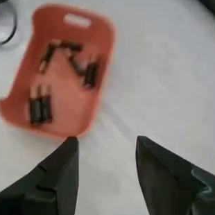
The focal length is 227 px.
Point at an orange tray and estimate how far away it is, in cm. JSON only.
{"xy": [60, 69], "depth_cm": 31.0}
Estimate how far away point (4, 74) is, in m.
0.310
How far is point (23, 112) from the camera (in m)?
0.287
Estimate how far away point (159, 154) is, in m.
0.086
